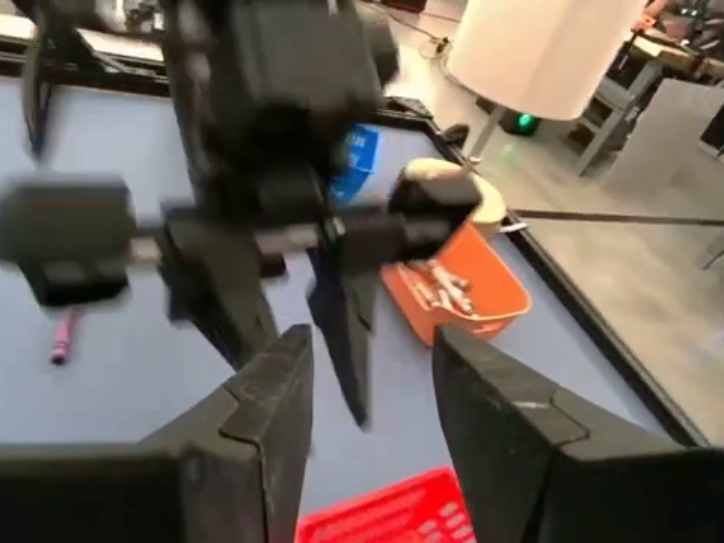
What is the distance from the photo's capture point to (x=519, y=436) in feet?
0.235

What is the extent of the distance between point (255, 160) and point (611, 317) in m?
2.307

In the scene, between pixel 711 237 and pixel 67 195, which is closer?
pixel 67 195

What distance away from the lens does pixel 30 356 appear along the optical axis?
0.321 meters

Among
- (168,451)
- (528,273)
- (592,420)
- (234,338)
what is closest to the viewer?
(168,451)

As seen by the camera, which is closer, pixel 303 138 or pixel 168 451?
pixel 168 451

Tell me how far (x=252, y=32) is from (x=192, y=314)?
106 millimetres

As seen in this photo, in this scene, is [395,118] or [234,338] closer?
[234,338]

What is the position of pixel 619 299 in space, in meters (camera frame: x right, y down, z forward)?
(1.176, 0.128, 2.342)

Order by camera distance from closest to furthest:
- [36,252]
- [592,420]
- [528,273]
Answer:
[592,420], [36,252], [528,273]

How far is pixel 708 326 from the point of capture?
2430 mm

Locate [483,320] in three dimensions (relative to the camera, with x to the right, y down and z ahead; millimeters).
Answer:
(102, 41, 425)

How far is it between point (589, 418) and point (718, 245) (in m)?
3.529

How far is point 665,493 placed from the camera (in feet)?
0.152

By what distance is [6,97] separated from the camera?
529 mm

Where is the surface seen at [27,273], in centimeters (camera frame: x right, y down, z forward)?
(-10.8, 0.1, 15.1)

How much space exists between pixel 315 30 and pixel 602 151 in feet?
12.909

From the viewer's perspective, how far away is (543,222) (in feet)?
8.820

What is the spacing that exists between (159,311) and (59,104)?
345mm

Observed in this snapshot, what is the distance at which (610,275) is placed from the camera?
2.474 m

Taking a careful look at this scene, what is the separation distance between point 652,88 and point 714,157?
1.558 m

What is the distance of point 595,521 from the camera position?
56 mm

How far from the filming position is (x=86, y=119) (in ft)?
1.804
